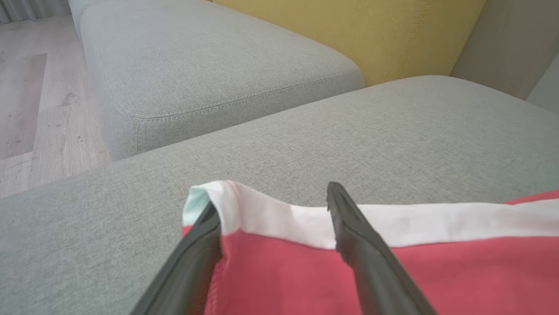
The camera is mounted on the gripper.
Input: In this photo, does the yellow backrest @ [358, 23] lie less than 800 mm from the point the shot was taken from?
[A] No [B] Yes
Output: [B]
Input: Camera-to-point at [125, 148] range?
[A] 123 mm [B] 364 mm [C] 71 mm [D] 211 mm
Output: [B]
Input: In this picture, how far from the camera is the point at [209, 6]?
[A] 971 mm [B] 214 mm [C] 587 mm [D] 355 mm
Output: [A]
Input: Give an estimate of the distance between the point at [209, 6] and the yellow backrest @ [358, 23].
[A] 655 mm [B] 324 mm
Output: [A]
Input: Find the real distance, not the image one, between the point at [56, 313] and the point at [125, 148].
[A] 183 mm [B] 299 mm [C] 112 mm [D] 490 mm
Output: [B]
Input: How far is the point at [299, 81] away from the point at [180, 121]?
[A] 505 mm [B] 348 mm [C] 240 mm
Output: [C]
